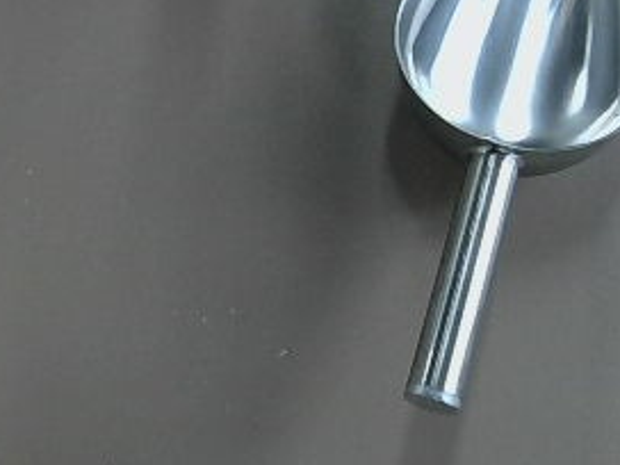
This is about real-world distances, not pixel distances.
How far off is point (379, 117) from point (616, 322)? No need to be exact. Spell it out.

One hundred twenty-two millimetres.

what depth is point (379, 117) at
No need to be exact. Spell it out.

Four hundred thirty millimetres.

Point (616, 322) is how far from the camera? No need to be exact. Spell it out.

Four hundred nine millimetres.

What's the camera's distance to point (69, 356)? No need to be exact. Spell it out.

Four hundred seven millimetres.

How far does point (76, 26) lie from the point of view of this shot? No need to be exact. Spell it out.

Four hundred forty millimetres.

In this image, is point (361, 158) over 200 millimetres away from the camera? Reply YES or NO.

YES.

Using depth, how far is point (470, 90) from point (76, 26)? No need to be exact. Spell it out.

One hundred sixty-seven millimetres.

